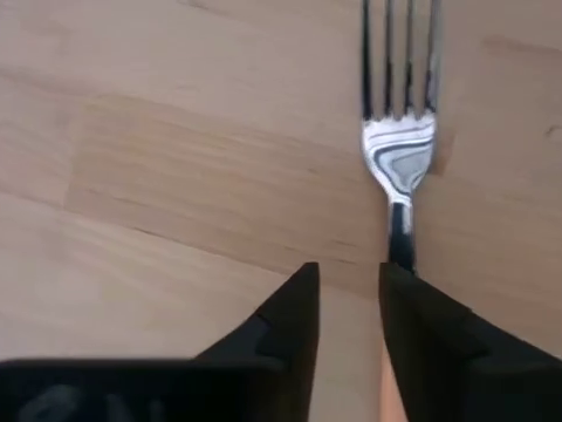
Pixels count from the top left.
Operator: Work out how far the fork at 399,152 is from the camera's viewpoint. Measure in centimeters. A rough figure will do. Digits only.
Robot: 12
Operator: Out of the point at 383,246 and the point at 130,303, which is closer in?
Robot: point at 383,246
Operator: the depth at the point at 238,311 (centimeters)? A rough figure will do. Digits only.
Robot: 14
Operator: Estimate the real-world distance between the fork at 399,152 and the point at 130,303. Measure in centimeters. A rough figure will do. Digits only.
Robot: 11
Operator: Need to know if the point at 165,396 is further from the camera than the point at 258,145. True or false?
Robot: false
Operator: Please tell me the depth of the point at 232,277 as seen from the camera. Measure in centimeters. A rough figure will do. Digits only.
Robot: 14
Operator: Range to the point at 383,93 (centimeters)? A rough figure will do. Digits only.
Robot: 12
